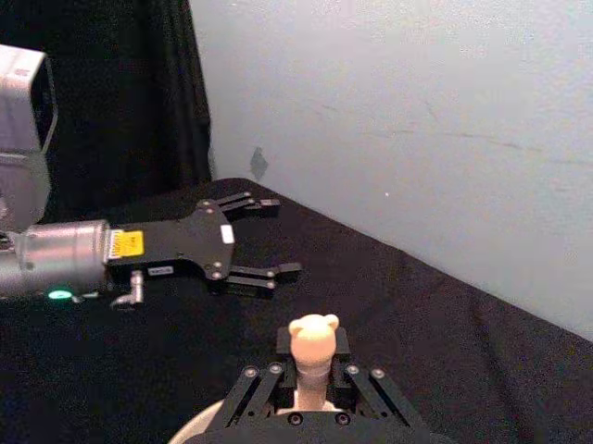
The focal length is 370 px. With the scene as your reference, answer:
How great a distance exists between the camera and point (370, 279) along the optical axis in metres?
0.465

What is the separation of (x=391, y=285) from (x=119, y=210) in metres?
0.521

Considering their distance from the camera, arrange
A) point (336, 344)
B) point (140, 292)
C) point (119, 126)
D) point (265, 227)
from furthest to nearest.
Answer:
point (119, 126)
point (265, 227)
point (140, 292)
point (336, 344)

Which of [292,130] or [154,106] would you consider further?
[154,106]

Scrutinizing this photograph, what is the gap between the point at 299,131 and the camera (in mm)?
631

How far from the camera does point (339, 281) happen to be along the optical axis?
0.464m

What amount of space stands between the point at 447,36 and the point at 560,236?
239mm

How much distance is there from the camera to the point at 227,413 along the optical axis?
109mm

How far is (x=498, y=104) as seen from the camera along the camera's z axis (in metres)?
0.369

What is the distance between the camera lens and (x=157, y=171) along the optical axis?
0.920 m

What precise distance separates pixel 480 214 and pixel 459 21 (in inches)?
8.22

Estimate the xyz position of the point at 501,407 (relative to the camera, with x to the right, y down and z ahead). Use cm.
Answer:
(17.1, 15.3, 29.8)

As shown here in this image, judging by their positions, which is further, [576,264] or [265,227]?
[265,227]

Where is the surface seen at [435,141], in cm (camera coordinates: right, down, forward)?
(16.9, -9.8, 43.7)

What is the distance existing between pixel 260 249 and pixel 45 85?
38.0 cm

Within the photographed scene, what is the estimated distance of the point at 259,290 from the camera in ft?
0.946

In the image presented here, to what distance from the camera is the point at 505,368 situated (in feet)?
1.092

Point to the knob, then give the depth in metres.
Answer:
(313, 338), 0.134 metres
